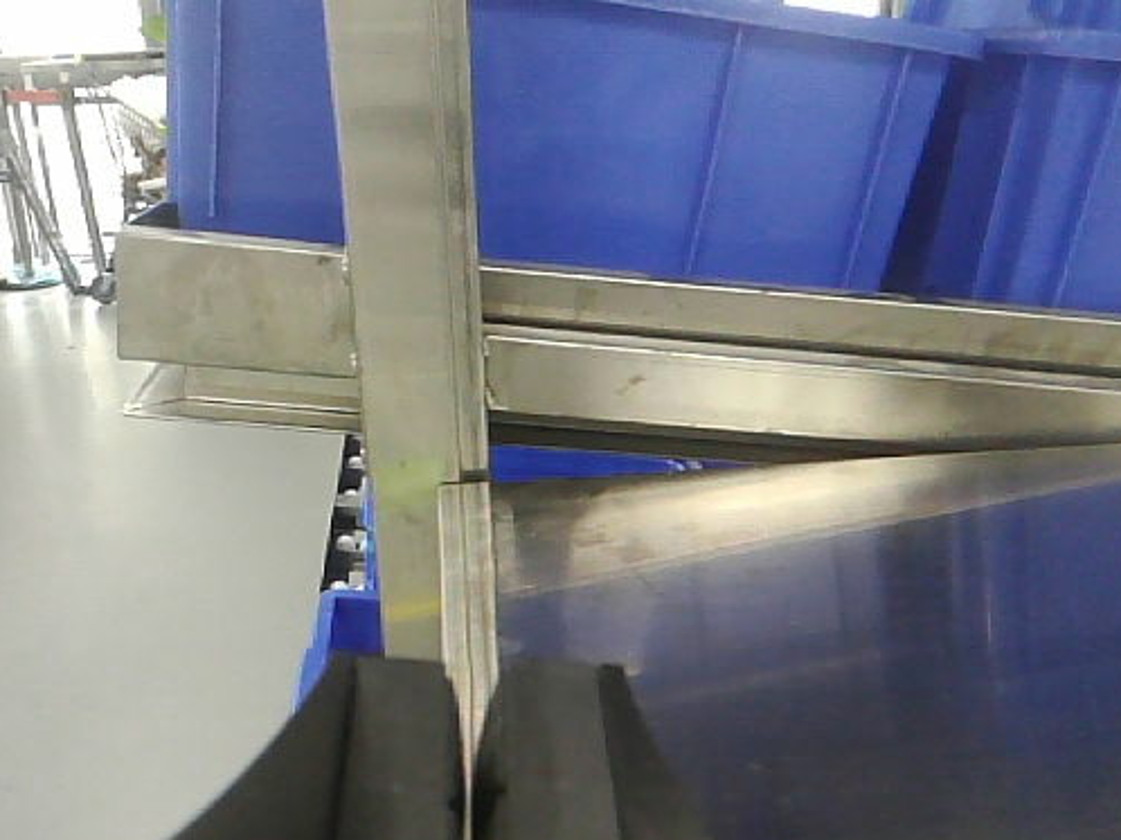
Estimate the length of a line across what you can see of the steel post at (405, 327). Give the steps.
True size ≈ 6.2 cm
Opposite edges: (355, 331), (481, 323)
Size in pixels = √((481 - 355)² + (331 - 323)²) = 126 px
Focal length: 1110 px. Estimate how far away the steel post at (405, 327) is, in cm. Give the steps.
Distance from the camera = focal length · true size / size in pixels = 1110 · 6.2 / 126 = 54.6 cm
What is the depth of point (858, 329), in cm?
61.3
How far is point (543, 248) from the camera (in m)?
0.663
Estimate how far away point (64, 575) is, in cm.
215.2
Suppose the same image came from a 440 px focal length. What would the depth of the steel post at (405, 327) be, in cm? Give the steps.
Distance from the camera = focal length · true size / size in pixels = 440 · 6.2 / 126 = 21.7 cm
